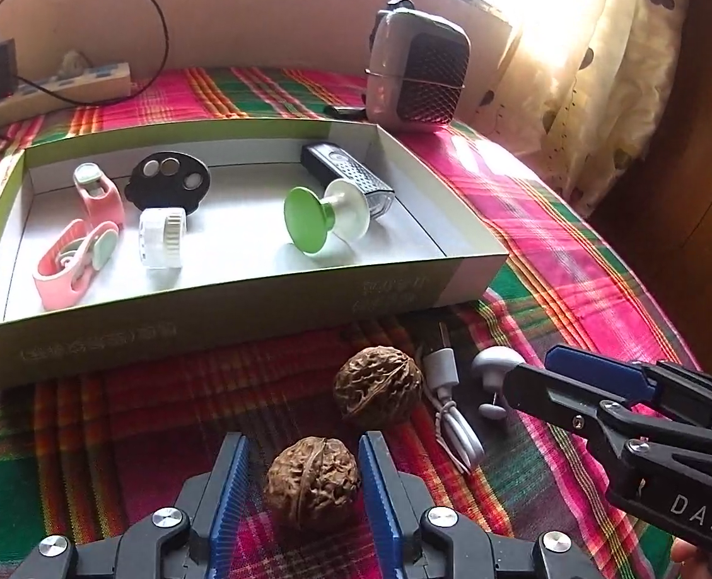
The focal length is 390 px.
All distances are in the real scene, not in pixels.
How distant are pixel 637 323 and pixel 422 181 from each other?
22.5 centimetres

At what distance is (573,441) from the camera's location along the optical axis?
0.164m

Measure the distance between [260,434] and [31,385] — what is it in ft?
0.303

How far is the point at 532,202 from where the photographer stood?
0.367 meters

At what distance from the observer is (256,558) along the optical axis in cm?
9.4

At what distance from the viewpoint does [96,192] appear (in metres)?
0.166

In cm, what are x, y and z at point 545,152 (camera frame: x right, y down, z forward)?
(40.3, -29.6, 71.9)

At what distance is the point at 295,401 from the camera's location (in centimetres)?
13.8

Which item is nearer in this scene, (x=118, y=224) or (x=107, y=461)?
(x=107, y=461)

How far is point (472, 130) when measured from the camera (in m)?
0.505

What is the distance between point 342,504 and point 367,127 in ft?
0.819

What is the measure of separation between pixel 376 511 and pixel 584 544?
12.1 centimetres

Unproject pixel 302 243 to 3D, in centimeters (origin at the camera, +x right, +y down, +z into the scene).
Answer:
(-2.6, -2.3, 19.0)

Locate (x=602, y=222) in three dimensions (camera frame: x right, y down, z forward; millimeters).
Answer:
(587, -176, 782)

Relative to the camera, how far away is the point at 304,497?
3.70 inches

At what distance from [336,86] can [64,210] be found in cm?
40.8

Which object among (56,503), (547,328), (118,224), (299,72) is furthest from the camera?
(299,72)

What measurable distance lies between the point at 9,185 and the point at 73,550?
0.600 feet

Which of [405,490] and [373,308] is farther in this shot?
[373,308]

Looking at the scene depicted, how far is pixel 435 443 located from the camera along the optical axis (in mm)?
142

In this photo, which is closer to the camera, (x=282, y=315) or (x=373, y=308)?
(x=282, y=315)

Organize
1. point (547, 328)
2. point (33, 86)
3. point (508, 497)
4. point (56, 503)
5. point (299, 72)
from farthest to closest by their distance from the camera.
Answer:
point (299, 72)
point (33, 86)
point (547, 328)
point (508, 497)
point (56, 503)

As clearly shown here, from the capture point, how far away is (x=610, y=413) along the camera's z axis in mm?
103
